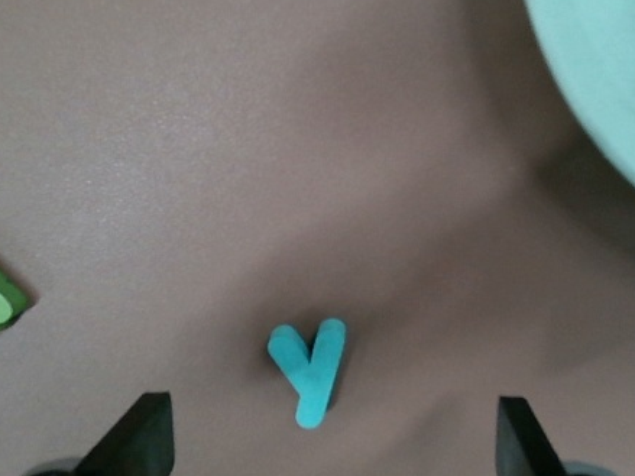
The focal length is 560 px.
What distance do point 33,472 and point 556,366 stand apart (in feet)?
0.580

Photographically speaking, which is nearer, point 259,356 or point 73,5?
point 73,5

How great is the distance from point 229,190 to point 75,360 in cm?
7.7

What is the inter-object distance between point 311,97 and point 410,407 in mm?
104

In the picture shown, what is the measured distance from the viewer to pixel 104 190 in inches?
6.91

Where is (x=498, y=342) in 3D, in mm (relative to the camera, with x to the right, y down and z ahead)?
(58, 33, 175)

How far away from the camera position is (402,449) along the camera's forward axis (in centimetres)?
18.9

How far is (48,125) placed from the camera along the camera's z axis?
0.172 metres

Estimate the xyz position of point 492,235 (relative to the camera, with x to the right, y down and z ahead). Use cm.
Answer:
(5.3, -0.1, 16.6)

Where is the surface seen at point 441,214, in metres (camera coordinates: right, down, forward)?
(0.038, -0.007, 0.166)

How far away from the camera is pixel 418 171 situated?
164mm

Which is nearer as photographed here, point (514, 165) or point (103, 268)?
point (514, 165)

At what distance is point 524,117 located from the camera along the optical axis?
156 mm

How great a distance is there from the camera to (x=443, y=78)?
156 millimetres

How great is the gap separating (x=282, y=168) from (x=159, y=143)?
37mm

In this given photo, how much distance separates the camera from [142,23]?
0.162 meters

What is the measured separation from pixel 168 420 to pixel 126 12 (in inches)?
4.47

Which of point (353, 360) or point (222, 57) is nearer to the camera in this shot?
point (222, 57)

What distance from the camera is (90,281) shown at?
0.604ft

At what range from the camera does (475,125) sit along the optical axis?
15.8cm

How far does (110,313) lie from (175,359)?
25mm
